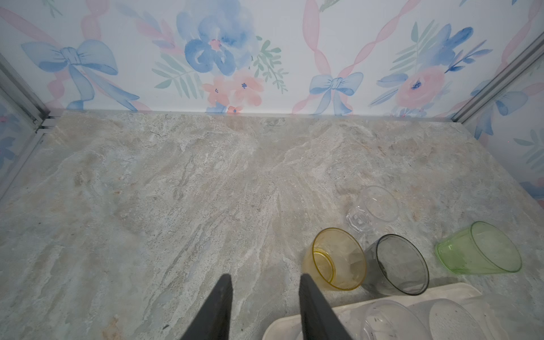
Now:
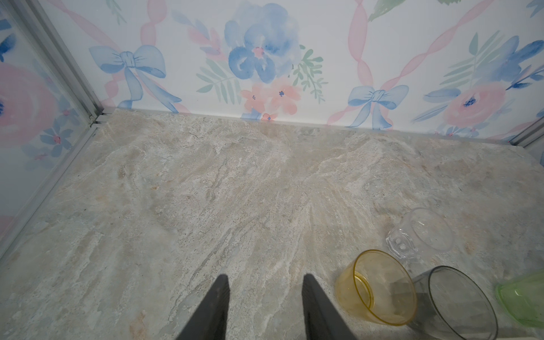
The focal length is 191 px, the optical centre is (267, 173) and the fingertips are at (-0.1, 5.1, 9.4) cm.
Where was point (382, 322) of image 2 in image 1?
[340, 289]
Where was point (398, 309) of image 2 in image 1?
[354, 275]
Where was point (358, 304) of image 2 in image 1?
[318, 277]
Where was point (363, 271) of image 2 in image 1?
[326, 247]
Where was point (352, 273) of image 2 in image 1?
[312, 250]
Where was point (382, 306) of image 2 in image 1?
[342, 276]
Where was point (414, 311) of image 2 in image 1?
[364, 276]
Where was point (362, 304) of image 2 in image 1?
[320, 277]
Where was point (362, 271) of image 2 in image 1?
[326, 247]
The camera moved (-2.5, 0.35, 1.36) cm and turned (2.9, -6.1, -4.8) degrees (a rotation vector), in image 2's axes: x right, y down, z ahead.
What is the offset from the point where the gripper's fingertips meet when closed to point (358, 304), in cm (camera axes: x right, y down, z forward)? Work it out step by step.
Same point in image 1: (318, 277)
Lens distortion: small
Corrected for the turn = (318, 277) rotated by (-2.9, 6.1, 4.8) degrees = (332, 299)
Shift in x = 332 - 358 = -26 px
Pixels from centre = 332 - 267 = 65 px
Depth = (focal length * move right - pixels from centre * move ahead) / shift = (191 * (-2.5) - 65 * 1.36) / (-26) = (-477.5 - 88.4) / (-26) = -565.9 / (-26) = 21.8 cm
Right of the camera: about 10.3 cm
Down from the camera: about 13.9 cm
Offset = (right, down, depth) - fingertips = (10.3, 13.9, 21.8) - (-0.1, 5.1, 9.4) = (10.4, 8.8, 12.4) cm
Between the fingers? no
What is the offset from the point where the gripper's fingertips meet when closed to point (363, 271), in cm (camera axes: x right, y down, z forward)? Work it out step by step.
Same point in image 1: (326, 247)
Lens distortion: small
Corrected for the turn = (326, 247) rotated by (-2.9, 6.1, 4.8) degrees = (343, 267)
Shift in x = 343 - 363 = -20 px
Pixels from centre = 343 - 267 = 76 px
Depth = (focal length * move right - pixels from centre * move ahead) / shift = (191 * (-2.5) - 76 * 1.36) / (-20) = (-477.5 - 103.36) / (-20) = -580.86 / (-20) = 29.0 cm
Right of the camera: about 14.5 cm
Down from the camera: about 13.9 cm
Offset = (right, down, depth) - fingertips = (14.5, 13.9, 29.0) - (-0.1, 5.1, 9.4) = (14.6, 8.8, 19.6) cm
Between the fingers? no
